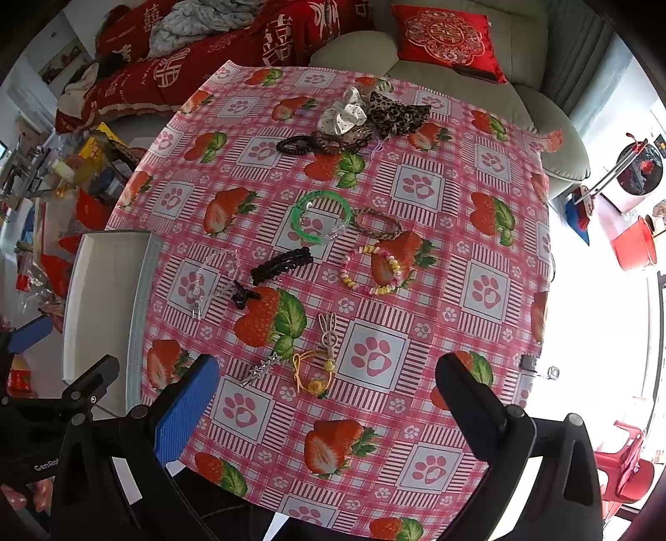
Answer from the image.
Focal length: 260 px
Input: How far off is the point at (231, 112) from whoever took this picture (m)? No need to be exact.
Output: ~0.42 m.
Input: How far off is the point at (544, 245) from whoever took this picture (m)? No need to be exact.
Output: ~0.30 m.
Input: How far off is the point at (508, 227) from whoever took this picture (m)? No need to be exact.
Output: ~0.32 m.
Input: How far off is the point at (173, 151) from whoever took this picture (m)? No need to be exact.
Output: ~0.41 m.
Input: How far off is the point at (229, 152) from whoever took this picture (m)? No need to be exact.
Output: ~0.38 m.
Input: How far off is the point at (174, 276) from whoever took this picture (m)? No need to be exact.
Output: ~0.33 m.
